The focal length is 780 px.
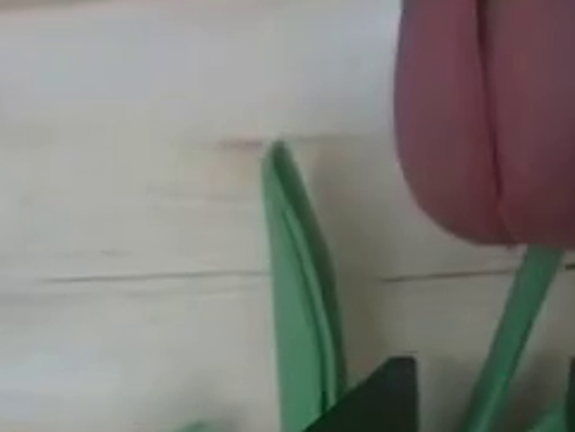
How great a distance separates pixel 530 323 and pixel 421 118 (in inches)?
1.50

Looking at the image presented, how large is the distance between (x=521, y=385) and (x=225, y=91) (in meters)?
0.067

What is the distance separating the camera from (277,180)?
0.404ft

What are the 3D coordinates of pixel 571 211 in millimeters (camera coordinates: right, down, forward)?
(33, -1, 86)

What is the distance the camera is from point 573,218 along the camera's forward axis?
87mm

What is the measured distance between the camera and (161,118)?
138mm

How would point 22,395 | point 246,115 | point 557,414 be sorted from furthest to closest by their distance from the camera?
point 22,395 > point 246,115 > point 557,414

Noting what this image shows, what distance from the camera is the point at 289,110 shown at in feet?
0.420

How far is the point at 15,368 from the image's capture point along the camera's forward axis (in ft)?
0.513

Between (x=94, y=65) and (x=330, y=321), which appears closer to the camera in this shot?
(x=330, y=321)

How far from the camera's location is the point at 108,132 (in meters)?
0.143

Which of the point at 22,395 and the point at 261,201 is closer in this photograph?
the point at 261,201

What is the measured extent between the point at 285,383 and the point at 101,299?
0.040m

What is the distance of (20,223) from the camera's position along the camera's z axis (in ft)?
0.501

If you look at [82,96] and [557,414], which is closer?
[557,414]

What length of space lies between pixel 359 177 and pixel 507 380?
39mm

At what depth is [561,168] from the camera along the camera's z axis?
85mm

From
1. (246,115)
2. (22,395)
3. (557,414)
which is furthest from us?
(22,395)

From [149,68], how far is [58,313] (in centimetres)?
4.9

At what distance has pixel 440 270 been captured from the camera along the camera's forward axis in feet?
0.391

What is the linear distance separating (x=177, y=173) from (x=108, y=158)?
0.046ft

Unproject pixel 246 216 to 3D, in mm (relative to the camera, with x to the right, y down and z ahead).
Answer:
(-6, 0, 133)

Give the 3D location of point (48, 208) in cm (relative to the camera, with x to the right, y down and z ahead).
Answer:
(-4.2, -0.1, 15.0)
